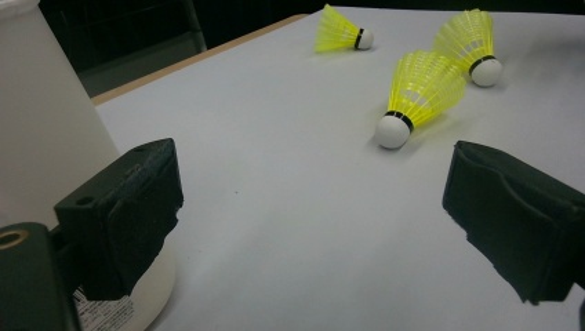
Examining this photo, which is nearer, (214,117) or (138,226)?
(138,226)

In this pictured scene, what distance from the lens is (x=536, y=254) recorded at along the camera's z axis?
64 mm

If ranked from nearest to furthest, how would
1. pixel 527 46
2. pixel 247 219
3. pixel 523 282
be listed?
pixel 523 282
pixel 247 219
pixel 527 46

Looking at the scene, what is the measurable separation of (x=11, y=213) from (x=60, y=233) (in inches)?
2.49

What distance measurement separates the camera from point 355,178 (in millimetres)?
227

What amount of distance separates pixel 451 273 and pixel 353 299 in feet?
0.181

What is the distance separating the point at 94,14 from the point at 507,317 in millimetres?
1912

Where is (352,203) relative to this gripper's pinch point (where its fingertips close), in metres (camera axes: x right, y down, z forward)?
(0.032, 0.024, 0.097)

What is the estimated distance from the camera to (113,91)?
18.07 inches

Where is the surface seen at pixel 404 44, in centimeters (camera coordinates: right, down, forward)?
(16.9, -18.2, 44.9)

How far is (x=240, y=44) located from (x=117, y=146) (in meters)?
0.330

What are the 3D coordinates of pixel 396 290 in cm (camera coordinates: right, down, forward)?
(5.4, 6.5, 15.6)

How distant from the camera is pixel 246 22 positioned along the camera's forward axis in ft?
7.020

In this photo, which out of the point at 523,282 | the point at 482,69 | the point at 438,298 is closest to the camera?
the point at 523,282

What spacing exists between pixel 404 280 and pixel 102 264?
0.145 meters

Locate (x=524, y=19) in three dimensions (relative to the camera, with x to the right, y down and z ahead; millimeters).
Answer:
(383, -241, 490)

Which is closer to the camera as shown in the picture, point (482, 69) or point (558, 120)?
point (558, 120)

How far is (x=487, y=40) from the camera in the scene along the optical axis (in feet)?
1.024

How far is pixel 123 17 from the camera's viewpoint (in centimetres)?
156.3

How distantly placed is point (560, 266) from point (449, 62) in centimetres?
22.6

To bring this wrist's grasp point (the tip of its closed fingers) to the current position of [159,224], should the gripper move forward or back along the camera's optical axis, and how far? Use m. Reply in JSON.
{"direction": "back", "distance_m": 0.031}

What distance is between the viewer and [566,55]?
1.193 ft

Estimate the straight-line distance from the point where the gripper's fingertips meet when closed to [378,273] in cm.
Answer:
8.6

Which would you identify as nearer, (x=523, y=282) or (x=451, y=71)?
(x=523, y=282)

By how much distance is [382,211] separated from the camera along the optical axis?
7.84 inches

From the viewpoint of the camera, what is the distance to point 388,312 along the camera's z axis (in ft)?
0.484

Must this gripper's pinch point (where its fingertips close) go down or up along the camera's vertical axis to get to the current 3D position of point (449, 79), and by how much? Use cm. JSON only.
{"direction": "up", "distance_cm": 7.3}
